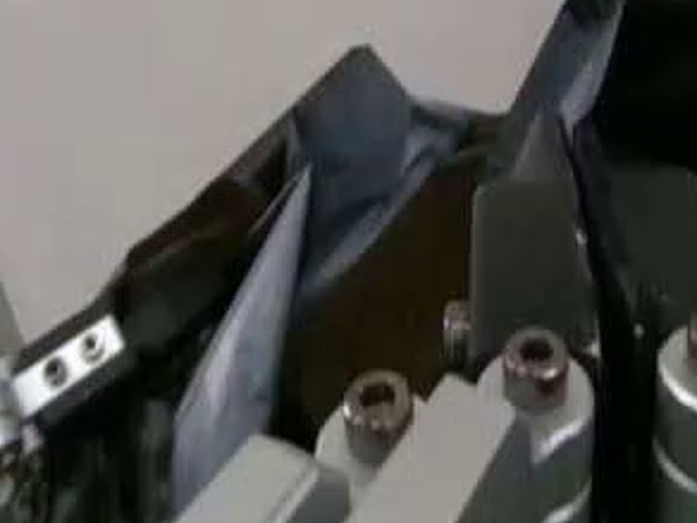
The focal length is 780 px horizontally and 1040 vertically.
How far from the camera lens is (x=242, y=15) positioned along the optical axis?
57.9 centimetres

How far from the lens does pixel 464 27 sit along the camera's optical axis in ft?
1.57

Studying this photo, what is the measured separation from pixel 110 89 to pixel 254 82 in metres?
0.16

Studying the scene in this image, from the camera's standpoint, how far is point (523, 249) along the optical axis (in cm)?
10.8

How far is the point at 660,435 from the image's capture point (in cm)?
9.0

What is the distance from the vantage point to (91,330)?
0.786ft

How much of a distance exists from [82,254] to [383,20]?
0.39 metres

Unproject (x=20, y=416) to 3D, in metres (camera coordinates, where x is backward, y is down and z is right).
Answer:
(-0.220, 0.029, -0.083)

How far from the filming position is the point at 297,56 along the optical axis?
22.12 inches

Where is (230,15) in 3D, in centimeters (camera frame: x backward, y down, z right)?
(-58.5, -13.7, -8.6)

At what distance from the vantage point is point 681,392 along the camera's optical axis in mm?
86

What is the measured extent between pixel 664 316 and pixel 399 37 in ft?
1.41

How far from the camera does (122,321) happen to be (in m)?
0.24

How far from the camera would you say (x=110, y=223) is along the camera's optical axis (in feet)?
2.42

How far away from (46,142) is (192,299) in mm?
564

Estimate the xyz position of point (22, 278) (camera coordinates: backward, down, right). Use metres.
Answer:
(-0.841, 0.008, -0.319)
